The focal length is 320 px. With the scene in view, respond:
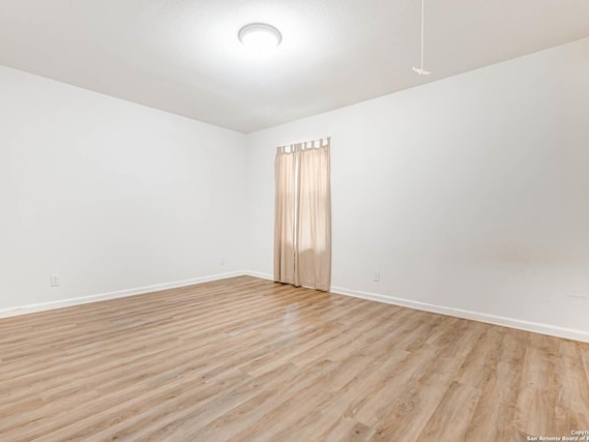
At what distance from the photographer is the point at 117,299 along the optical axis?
401 centimetres

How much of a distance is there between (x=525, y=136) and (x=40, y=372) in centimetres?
454

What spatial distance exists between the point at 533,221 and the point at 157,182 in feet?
14.9

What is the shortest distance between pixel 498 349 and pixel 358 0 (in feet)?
9.77

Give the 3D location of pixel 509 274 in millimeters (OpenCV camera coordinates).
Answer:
(2134, 535, 3244)

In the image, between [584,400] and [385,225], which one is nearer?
[584,400]

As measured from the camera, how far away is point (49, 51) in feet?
9.75

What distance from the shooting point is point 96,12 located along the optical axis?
2.46 meters

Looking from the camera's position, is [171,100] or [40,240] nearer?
[40,240]

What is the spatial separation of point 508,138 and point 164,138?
170 inches

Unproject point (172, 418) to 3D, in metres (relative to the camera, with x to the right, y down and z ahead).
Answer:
(-0.68, 1.10, 1.75)

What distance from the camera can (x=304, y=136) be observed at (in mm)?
4997

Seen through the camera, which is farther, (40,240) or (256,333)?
(40,240)

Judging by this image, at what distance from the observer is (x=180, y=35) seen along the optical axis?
9.02 feet

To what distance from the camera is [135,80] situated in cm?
360

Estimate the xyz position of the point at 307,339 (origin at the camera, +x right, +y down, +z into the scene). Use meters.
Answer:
(0.12, 1.06, 2.86)

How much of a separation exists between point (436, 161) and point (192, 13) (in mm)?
2884

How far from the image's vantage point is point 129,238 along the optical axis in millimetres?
4255

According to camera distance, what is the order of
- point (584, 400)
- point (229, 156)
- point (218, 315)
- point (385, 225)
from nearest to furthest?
point (584, 400) → point (218, 315) → point (385, 225) → point (229, 156)

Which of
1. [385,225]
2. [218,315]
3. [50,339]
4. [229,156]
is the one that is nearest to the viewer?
[50,339]

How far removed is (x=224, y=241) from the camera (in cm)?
551

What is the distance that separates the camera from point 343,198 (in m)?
4.52

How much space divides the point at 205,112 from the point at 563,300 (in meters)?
4.76
